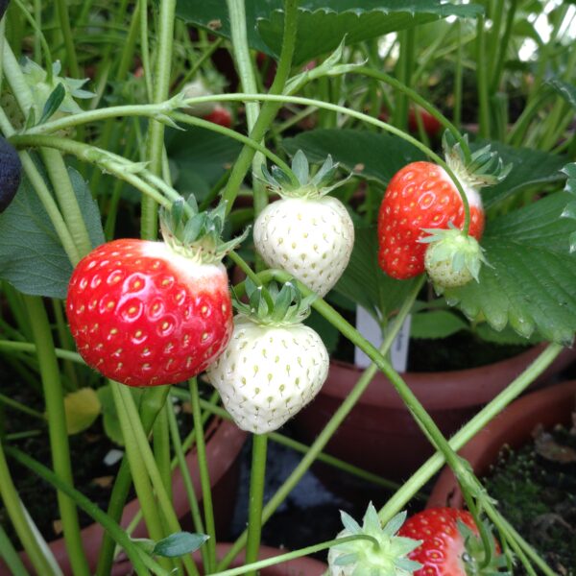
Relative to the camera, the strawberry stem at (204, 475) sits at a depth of 31.0 centimetres.
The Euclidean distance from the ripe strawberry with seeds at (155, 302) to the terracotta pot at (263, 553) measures 12.1 centimetres.
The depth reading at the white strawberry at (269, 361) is 25.1 centimetres.
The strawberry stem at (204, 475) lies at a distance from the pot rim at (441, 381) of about 13.5 centimetres.
